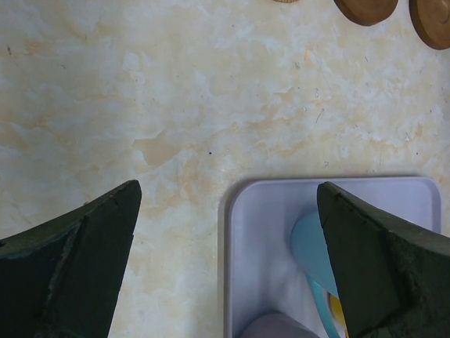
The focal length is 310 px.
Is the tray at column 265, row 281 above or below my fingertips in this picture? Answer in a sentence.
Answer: In the picture, the tray at column 265, row 281 is below the fingertips.
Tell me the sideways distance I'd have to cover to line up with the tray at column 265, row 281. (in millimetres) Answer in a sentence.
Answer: The left-right offset of the tray at column 265, row 281 with respect to the end effector is 38 mm right.
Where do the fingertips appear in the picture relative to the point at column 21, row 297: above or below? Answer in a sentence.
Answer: In the picture, the fingertips are above the point at column 21, row 297.
